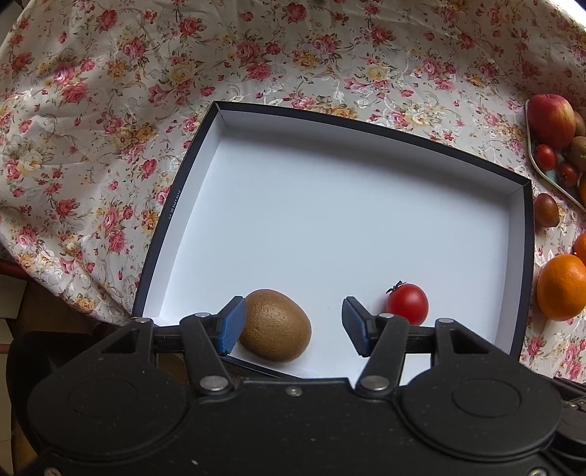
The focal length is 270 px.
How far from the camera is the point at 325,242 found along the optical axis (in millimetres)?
228

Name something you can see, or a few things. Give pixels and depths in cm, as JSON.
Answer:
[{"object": "shallow box", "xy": [401, 136], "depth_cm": 21.0}, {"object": "brown kiwi", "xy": [277, 329], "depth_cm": 17.5}, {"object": "red cherry tomato", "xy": [407, 302], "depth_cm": 18.4}]

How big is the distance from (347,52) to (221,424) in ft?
1.157

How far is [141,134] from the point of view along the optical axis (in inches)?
10.78

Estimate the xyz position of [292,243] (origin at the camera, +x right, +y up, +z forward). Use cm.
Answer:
(-0.2, -0.4, 23.0)

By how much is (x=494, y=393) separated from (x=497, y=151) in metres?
0.305

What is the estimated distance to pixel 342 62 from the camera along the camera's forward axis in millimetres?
275

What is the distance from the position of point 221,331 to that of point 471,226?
0.233 m

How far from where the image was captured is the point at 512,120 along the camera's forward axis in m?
0.252

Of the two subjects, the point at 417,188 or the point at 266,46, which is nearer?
the point at 417,188

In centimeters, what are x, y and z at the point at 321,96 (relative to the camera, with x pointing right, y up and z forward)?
(2.9, 16.0, 27.8)

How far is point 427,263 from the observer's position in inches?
8.47

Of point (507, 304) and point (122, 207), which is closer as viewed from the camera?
point (507, 304)

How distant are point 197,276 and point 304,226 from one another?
0.104 metres

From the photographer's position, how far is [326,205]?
23.6 cm

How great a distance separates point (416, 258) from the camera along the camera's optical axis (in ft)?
0.713

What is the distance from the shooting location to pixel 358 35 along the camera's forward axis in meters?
0.256

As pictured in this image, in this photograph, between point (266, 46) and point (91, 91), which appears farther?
point (266, 46)
